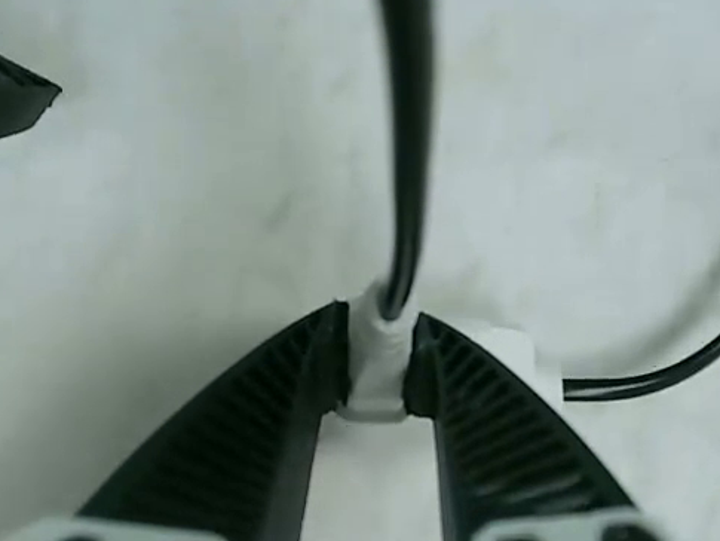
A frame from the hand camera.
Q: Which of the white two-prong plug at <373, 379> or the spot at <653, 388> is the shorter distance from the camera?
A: The white two-prong plug at <373, 379> is the nearer one.
